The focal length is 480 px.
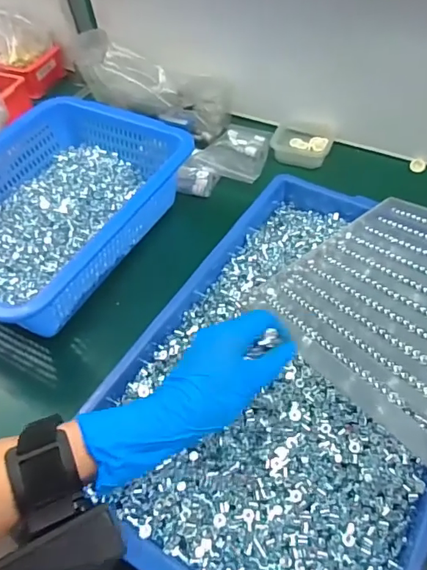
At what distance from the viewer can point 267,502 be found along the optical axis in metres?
0.384

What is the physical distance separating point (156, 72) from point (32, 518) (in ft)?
1.935

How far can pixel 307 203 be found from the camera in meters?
0.598

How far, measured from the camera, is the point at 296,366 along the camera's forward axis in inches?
17.65

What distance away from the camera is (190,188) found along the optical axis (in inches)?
25.23

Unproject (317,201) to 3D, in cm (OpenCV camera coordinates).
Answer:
(13.2, -10.6, 59.5)

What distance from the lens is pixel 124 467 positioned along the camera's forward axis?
0.306 metres

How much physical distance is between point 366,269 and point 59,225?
1.161 feet

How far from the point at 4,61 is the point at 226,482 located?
76.2 cm

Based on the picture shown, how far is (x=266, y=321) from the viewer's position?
380mm

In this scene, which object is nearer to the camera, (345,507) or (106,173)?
(345,507)

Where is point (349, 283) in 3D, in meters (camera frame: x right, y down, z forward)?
(0.132, -0.002, 0.452)

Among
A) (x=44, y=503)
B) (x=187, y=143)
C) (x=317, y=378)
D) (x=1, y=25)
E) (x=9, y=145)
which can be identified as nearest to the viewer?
(x=44, y=503)

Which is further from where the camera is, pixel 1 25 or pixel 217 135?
pixel 1 25

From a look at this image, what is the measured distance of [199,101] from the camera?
72.9 cm

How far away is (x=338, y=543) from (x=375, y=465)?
66 millimetres

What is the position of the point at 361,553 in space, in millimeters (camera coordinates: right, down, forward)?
(110, 197, 349)

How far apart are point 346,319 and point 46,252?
34.2 centimetres

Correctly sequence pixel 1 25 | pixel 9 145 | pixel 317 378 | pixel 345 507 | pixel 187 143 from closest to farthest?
pixel 345 507 → pixel 317 378 → pixel 187 143 → pixel 9 145 → pixel 1 25

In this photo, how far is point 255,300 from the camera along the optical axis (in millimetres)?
501

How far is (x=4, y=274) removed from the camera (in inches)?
21.60

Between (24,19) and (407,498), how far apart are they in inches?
34.40

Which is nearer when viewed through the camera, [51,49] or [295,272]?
[295,272]
